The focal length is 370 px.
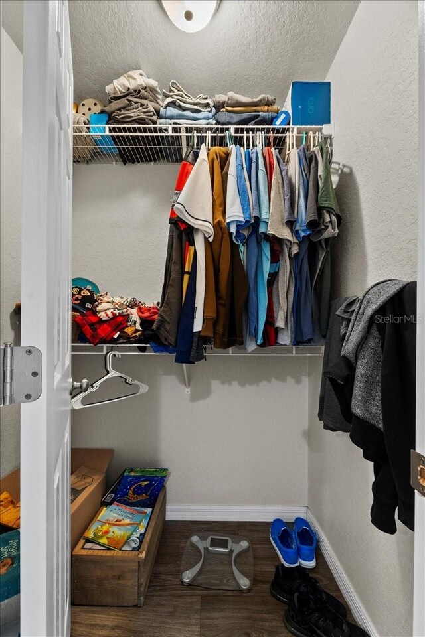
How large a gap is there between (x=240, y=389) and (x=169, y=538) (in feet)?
2.88

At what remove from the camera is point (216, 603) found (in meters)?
1.54

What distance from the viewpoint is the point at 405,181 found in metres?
1.13

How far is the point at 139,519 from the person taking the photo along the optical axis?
1.75m

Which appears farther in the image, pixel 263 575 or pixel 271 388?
pixel 271 388

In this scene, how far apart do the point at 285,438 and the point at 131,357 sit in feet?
3.40

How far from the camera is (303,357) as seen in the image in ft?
7.25

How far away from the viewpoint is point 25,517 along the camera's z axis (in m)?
0.61

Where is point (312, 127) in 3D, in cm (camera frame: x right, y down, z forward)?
(47, -91, 176)

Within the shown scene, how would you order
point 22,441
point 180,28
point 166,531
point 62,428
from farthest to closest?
point 166,531, point 180,28, point 62,428, point 22,441

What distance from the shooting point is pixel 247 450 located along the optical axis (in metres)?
2.22

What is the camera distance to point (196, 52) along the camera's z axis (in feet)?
5.67

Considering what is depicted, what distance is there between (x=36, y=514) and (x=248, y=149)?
1610 millimetres

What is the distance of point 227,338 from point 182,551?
1.13 meters

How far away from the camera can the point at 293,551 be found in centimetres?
175

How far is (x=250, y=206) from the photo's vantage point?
5.18 feet

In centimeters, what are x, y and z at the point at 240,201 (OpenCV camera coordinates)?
(12, -50, 158)

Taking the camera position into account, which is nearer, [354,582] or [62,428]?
[62,428]

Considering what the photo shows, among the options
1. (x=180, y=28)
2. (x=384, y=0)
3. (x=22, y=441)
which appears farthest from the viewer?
(x=180, y=28)

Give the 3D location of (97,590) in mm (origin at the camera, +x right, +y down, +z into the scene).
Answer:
(-471, 1115, 1520)

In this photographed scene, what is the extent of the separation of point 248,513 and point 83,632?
1039 millimetres

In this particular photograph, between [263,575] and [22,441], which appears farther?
[263,575]

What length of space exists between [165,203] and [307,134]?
87cm
